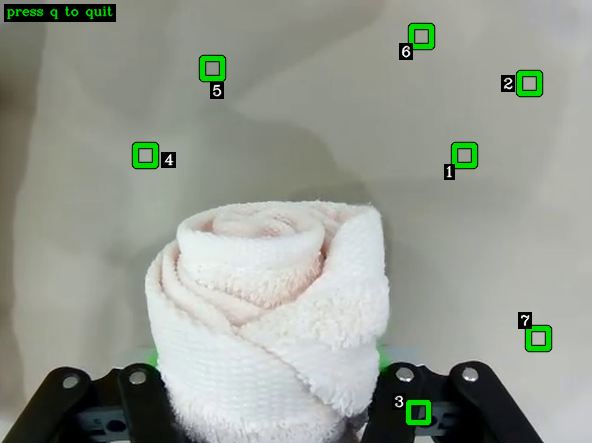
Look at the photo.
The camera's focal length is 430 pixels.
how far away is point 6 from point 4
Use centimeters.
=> About 10.8 centimeters apart.
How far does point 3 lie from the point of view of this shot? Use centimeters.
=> I'd estimate 9.0 centimeters.
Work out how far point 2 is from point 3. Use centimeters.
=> About 11.7 centimeters.
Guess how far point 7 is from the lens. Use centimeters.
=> Roughly 15.9 centimeters.
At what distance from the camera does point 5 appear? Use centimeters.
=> 14.4 centimeters, roughly.
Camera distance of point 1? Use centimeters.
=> About 14.4 centimeters.
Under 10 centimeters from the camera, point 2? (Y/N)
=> N
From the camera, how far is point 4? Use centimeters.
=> Close to 15.3 centimeters.
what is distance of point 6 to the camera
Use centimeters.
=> It's 13.5 centimeters away.
